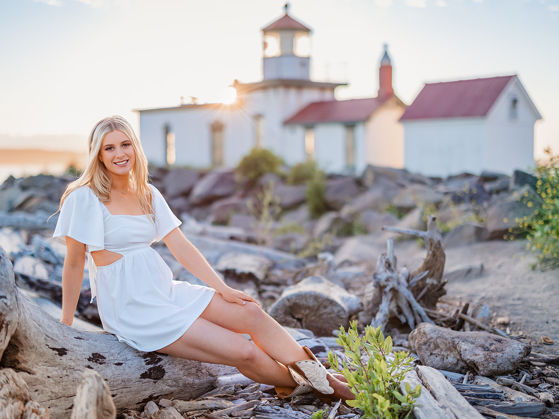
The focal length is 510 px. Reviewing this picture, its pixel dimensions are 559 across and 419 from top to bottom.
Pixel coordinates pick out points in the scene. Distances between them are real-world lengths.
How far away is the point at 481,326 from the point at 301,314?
159cm

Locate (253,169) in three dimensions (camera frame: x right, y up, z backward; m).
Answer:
(-1.08, 1.62, -20.75)

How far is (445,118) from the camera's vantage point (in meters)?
19.6

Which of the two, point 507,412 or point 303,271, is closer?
point 507,412

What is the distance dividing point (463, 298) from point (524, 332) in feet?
4.36

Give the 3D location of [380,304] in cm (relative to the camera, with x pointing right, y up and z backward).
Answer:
(96, -91, -485)

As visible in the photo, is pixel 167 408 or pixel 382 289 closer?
pixel 167 408

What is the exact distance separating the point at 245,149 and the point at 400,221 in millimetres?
15134

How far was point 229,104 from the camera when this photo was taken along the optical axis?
85.7 feet

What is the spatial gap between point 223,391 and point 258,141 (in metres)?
22.3

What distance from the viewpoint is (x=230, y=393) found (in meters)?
3.41

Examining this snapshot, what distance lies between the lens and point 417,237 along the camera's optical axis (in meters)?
9.96

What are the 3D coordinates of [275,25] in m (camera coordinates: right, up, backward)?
(-0.16, 8.40, -23.14)

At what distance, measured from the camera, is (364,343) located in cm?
276

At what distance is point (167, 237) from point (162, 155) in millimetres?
26264

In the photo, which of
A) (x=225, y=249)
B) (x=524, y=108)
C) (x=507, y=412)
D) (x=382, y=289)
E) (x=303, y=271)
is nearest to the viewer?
(x=507, y=412)

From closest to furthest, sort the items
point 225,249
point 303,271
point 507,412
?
point 507,412 < point 303,271 < point 225,249

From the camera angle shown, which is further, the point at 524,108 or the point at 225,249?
the point at 524,108

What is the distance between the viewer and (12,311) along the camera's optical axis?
8.53 ft

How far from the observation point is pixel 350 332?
276cm

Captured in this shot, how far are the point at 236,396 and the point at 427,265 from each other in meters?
2.65

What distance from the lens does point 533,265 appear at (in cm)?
643

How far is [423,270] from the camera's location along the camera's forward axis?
5.25 meters
